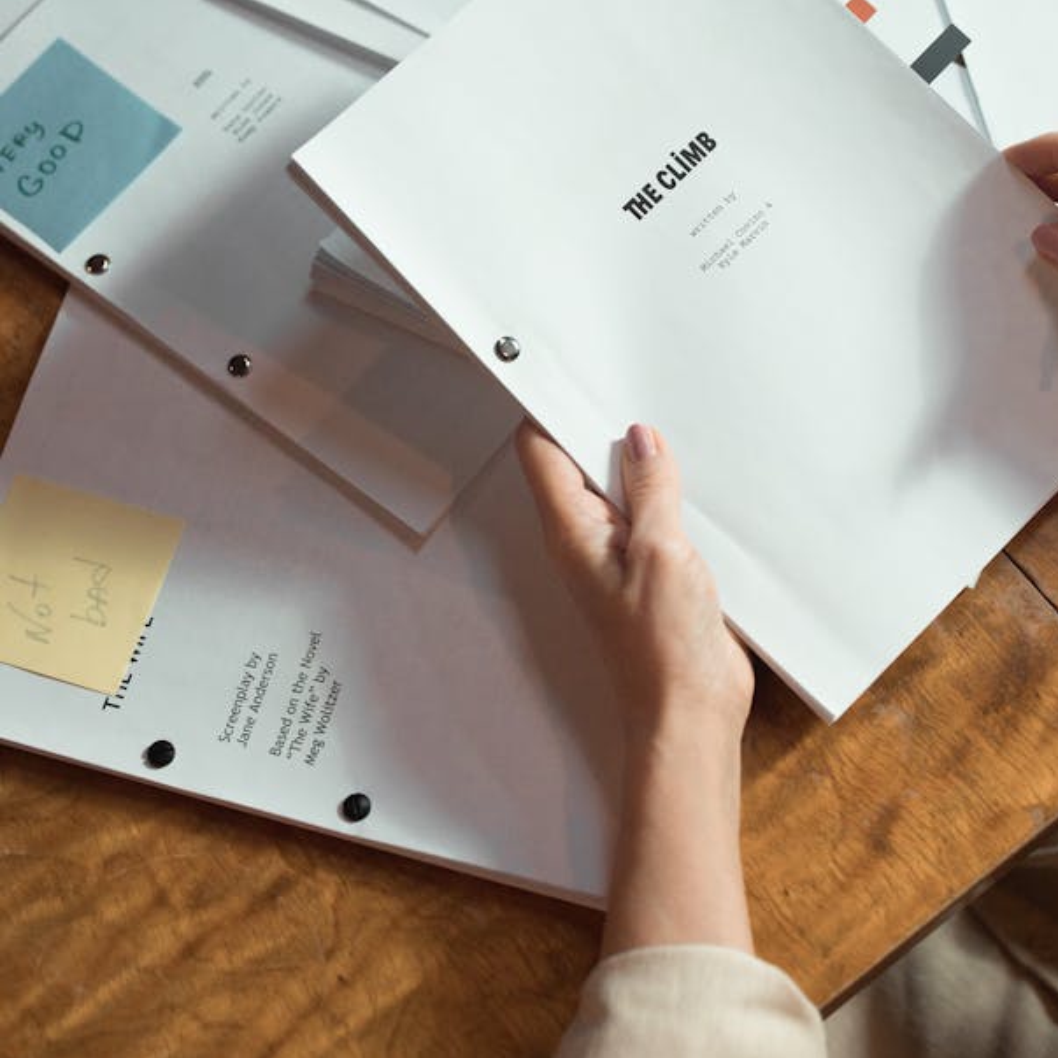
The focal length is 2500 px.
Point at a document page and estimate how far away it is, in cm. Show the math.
Position in the image: (739, 265)
Edge pixels: (474, 0), (1011, 532)
Span in the image = sqrt((1011 - 474)^2 + (532 - 0)^2) = 756 px
Physical span: about 29.3 cm
Distance = focal length * physical span / span in the image = 2500 * 29.3 / 756 = 96.9 cm
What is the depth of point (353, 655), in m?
0.982
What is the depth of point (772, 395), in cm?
96.5
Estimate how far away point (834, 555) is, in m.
0.954
